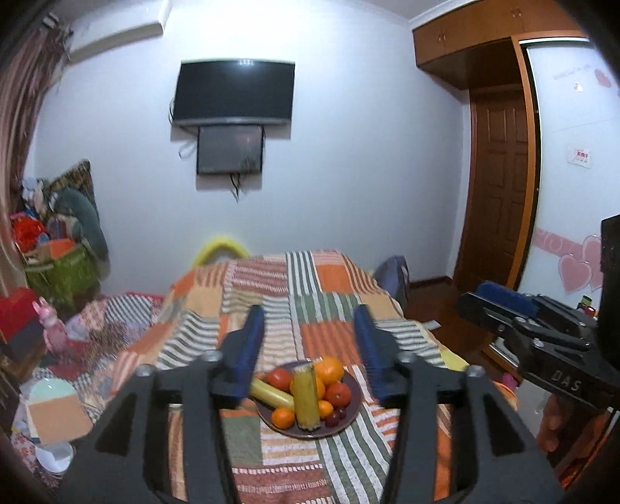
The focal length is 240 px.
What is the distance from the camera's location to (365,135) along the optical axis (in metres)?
1.499

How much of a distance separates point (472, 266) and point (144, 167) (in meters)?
2.723

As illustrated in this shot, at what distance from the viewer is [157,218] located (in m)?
1.261

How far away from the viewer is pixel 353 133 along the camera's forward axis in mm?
1471

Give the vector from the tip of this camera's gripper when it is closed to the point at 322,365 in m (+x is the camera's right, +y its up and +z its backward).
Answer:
(0.022, -0.176, -0.271)

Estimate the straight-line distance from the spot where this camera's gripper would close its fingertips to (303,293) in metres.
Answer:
0.606

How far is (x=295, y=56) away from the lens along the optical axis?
1184 mm

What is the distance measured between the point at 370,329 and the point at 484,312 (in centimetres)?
8.6

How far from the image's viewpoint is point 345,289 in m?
0.778

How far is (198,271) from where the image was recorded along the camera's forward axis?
2.410 feet

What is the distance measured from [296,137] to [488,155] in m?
1.680

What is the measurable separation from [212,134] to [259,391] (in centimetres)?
129.6

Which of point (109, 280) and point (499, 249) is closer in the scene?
point (109, 280)

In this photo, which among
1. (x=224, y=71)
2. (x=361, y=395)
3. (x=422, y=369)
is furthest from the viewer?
(x=224, y=71)

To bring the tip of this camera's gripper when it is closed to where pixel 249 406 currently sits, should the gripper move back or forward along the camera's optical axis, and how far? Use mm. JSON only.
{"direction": "forward", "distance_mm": 209}

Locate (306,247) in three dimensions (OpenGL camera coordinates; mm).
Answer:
(-32, 17, -1628)

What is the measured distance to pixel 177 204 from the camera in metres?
1.279

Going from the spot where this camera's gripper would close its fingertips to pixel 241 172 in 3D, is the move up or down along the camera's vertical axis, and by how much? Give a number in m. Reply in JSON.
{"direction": "up", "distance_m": 0.481}

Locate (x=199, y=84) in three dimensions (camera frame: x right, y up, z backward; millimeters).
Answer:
(-653, 963, -1029)

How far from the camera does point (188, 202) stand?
1.298 meters

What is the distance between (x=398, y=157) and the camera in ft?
5.327

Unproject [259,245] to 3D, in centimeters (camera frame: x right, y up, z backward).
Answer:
(-33.9, 2.8, -152.3)

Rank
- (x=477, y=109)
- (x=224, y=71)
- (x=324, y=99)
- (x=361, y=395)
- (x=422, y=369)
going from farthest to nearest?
(x=477, y=109)
(x=324, y=99)
(x=224, y=71)
(x=361, y=395)
(x=422, y=369)

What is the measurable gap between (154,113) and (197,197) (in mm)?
633

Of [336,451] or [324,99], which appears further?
[324,99]

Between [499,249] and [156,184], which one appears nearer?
[156,184]

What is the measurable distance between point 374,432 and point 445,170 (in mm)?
2112
